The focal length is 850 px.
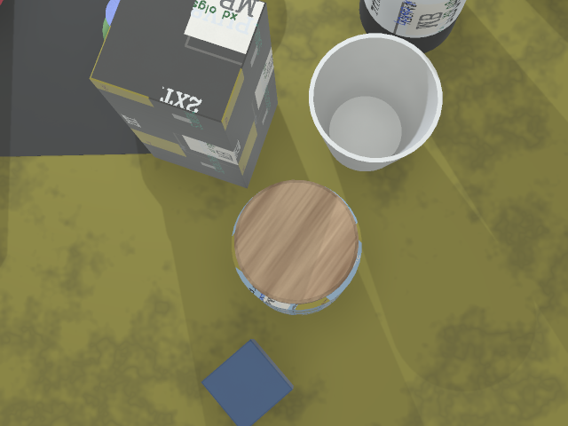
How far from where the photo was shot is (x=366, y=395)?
0.619m

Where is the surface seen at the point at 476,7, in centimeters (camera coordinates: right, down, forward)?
(15.0, -16.0, 66.0)

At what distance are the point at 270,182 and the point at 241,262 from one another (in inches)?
6.50

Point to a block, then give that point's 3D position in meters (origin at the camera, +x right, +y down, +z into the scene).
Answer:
(248, 384), at (-0.025, 0.117, 0.578)

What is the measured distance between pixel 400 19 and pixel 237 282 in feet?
0.737

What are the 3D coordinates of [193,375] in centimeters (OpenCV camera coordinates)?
(-6.7, 12.0, 62.4)

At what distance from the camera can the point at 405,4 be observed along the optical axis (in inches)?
22.14

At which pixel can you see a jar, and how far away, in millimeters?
(296,246), 488 millimeters

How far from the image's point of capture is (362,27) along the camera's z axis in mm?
660

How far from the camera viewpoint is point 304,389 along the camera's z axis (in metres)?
0.621

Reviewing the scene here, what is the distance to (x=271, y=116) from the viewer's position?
2.096 feet

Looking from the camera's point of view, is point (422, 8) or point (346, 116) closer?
point (422, 8)

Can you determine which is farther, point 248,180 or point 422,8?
point 248,180

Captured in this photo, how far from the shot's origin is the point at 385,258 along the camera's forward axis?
24.94 inches

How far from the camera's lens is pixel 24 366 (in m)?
0.628

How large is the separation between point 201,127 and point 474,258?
0.258 meters

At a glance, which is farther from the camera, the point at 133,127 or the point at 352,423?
the point at 352,423

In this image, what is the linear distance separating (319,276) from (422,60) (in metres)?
0.170

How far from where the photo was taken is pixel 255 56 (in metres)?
0.478
